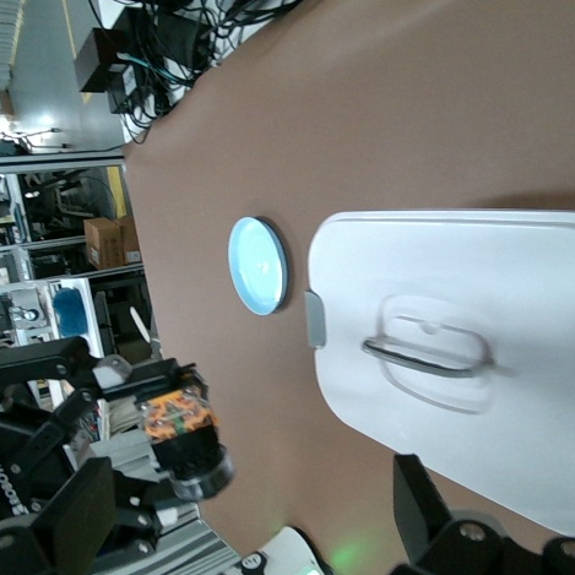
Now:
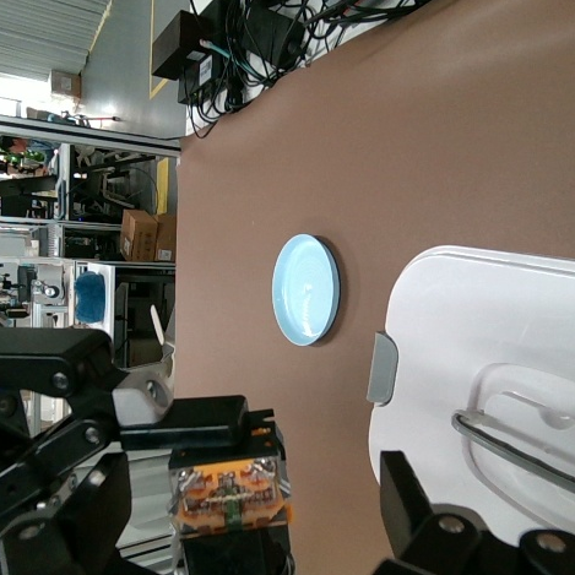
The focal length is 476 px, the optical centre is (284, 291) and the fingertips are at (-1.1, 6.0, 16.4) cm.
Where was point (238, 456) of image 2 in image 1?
[172, 390]
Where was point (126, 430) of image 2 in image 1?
[106, 390]
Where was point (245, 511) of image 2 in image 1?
[184, 421]
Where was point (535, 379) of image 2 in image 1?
[413, 302]
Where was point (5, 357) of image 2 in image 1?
[24, 363]
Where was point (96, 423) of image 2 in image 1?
[88, 390]
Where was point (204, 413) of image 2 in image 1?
[150, 372]
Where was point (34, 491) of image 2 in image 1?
[60, 436]
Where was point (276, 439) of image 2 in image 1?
[195, 378]
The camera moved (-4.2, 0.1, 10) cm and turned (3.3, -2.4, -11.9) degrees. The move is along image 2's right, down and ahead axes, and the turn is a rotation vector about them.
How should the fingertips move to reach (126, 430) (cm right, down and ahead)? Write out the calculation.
Same point in image 1: (106, 390)
Lens distortion: small
With the camera's turn undone = (106, 390) rotated by (-3.3, 2.4, 11.9) degrees = (107, 380)
Shift in y = 380 - 430 = -50 px
Pixels from centre = 380 - 291 = 89 px
Depth = (focal length · move down - pixels from centre · move ahead) / shift = (476 · 0.1 - 89 · 10) / (-50) = (47.6 - 890) / (-50) = -842.4 / (-50) = 16.8 cm
Right of the camera = (x - centre x) · depth / focal length = (126 - 284) · 16.8 / 476 = -5.6 cm
Down from the camera = (y - centre y) · depth / focal length = (430 - 291) · 16.8 / 476 = 4.9 cm
Offset = (right, down, depth) - fingertips = (-5.6, 4.9, 16.8) - (-1.1, 6.0, 16.4) = (-4.5, -1.1, 0.4) cm
Between the fingers? maybe
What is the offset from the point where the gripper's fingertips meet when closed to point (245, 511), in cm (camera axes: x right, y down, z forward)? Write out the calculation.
Same point in image 1: (184, 421)
Lens distortion: small
With the camera's turn undone = (184, 421) rotated by (-3.3, 2.4, 11.9) degrees = (175, 428)
Shift in y = 428 - 511 = -83 px
Pixels from centre = 428 - 291 = 137 px
Depth = (focal length · move down - pixels from centre · move ahead) / shift = (476 · 0.1 - 137 · 10) / (-83) = (47.6 - 1370) / (-83) = -1322.4 / (-83) = 15.9 cm
Right of the camera = (x - centre x) · depth / focal length = (245 - 284) · 15.9 / 476 = -1.3 cm
Down from the camera = (y - centre y) · depth / focal length = (511 - 291) · 15.9 / 476 = 7.3 cm
Offset = (right, down, depth) - fingertips = (-1.3, 7.3, 15.9) - (-1.1, 6.0, 16.4) = (-0.2, 1.3, -0.5) cm
Between the fingers? maybe
